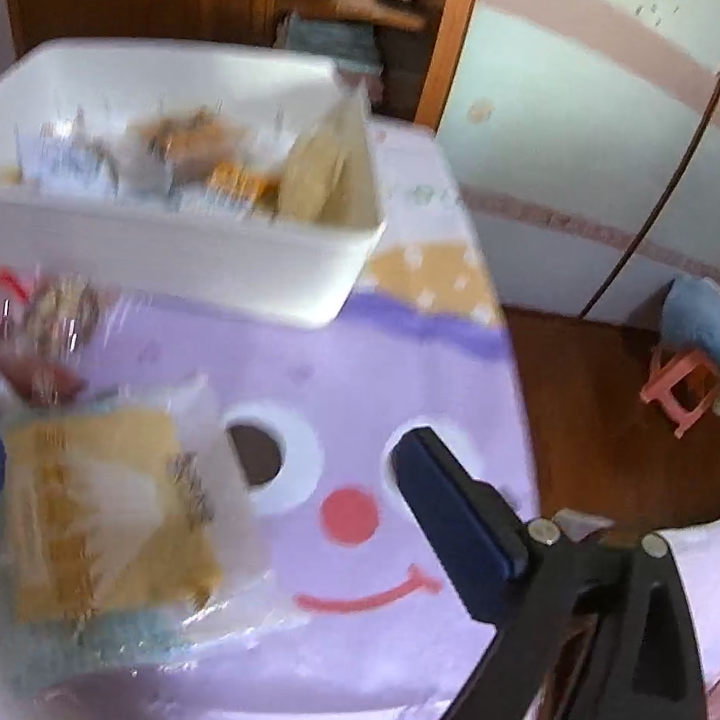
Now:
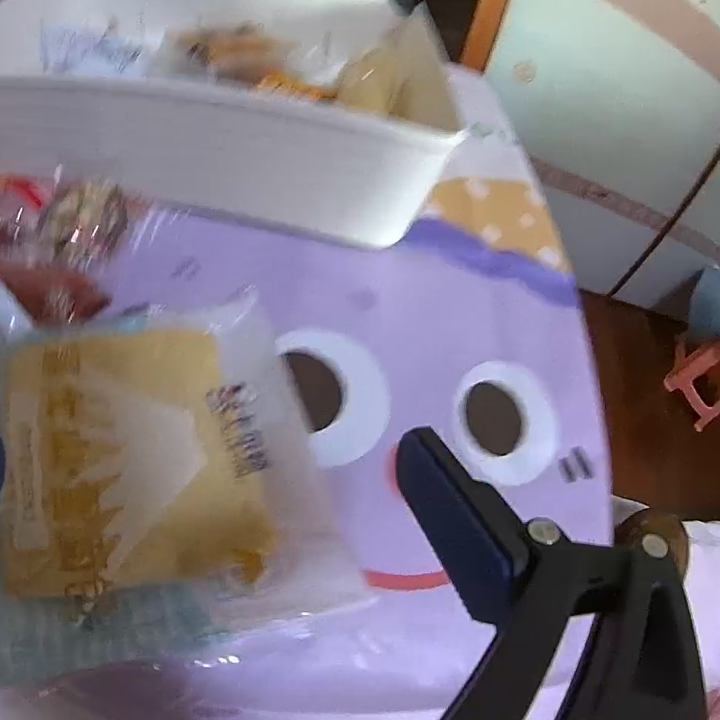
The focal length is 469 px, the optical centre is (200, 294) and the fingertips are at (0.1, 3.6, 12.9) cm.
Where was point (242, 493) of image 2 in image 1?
[195, 539]
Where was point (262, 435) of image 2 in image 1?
[210, 494]
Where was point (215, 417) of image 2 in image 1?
[173, 480]
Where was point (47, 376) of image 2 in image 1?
[39, 451]
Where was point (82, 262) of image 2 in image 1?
[62, 351]
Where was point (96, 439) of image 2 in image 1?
[80, 501]
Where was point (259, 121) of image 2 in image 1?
[206, 236]
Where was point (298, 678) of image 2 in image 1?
[253, 684]
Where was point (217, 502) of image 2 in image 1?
[177, 547]
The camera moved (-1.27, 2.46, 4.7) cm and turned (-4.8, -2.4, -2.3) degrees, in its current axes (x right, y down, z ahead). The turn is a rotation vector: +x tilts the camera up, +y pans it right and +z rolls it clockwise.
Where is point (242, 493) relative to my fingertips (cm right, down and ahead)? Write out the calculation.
Same point in image 1: (195, 539)
Lens distortion: too large to triangulate
Depth ≈ 14.0 cm
Right of the camera ≈ 1.3 cm
Down from the camera ≈ 6.4 cm
From the fingertips = (right, down, depth) − fingertips = (1.3, 6.4, 14.0) − (0.1, 3.6, 12.9) = (1.2, 2.8, 1.1) cm
Would the fingertips close on that exact spot? no
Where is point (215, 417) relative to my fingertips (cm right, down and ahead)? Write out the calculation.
Same point in image 1: (173, 480)
Lens distortion: too large to triangulate
Depth ≈ 15.9 cm
Right of the camera = (x − centre x) × depth / focal length = (215 − 200) × 15.9 / 469 = 0.5 cm
Down from the camera = (y − centre y) × depth / focal length = (417 − 294) × 15.9 / 469 = 4.2 cm
From the fingertips = (right, down, depth) − fingertips = (0.5, 4.2, 15.9) − (0.1, 3.6, 12.9) = (0.4, 0.6, 3.0) cm
Would the fingertips close on that exact spot? no
